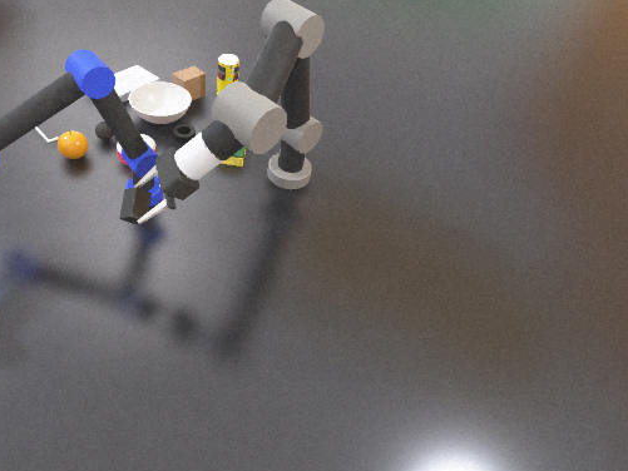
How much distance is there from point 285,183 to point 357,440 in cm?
55.4

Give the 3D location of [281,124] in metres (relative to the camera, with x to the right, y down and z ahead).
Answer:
(-0.048, -0.163, 0.714)

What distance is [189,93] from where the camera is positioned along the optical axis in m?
1.263

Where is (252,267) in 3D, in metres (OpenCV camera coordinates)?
(-0.119, 0.061, 0.952)

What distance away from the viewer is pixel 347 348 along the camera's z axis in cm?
87.0

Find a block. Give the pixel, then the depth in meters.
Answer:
(134, 204), 0.783 meters

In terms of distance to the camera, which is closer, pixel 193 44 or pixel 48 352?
pixel 48 352

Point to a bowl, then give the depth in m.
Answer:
(159, 102), 1.241 m

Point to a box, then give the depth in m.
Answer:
[191,82], 1.242 m

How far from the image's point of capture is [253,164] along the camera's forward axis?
1153 mm

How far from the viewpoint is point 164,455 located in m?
0.705

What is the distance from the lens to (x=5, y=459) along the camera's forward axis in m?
0.665

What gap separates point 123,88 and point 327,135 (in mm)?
543

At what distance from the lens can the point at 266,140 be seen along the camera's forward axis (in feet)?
2.328

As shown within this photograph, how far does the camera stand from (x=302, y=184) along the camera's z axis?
111.6 centimetres

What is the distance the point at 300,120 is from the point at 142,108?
1.539 feet

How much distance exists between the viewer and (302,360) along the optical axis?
2.759 ft

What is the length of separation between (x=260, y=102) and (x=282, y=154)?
39.6 centimetres
